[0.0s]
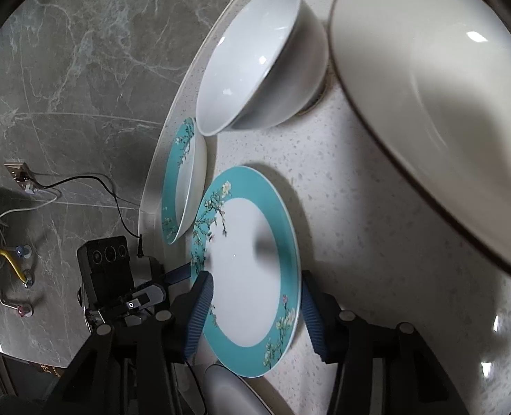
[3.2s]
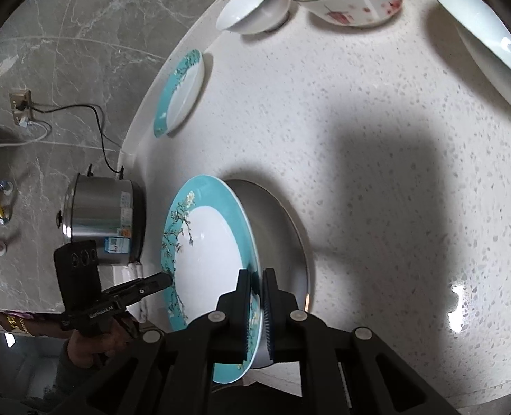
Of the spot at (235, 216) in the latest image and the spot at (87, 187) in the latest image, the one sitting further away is the spot at (87, 187) in the latest image.
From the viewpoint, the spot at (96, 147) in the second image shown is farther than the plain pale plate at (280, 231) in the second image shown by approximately 42.9 cm.
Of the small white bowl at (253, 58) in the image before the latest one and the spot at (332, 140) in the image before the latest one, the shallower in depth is the spot at (332, 140) in the image before the latest one.
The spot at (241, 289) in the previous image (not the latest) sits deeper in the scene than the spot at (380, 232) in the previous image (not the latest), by 8.2 cm.
